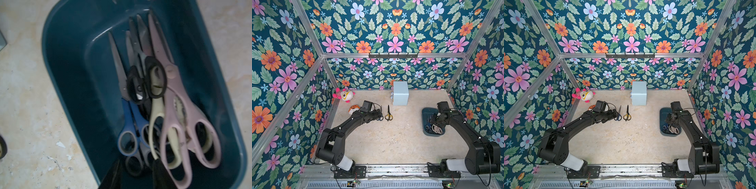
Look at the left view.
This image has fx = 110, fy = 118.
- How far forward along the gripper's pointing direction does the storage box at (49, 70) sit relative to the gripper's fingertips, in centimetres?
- Estimated 7.0 centimetres.
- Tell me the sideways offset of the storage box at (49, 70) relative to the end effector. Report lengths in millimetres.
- Just about 94 millimetres to the left.
